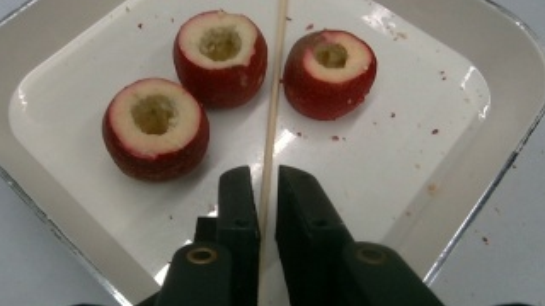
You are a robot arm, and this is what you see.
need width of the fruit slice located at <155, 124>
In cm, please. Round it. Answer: 3
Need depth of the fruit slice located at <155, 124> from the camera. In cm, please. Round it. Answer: 11
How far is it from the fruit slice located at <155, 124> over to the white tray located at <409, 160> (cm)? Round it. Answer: 8
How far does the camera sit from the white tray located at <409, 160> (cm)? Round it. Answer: 12
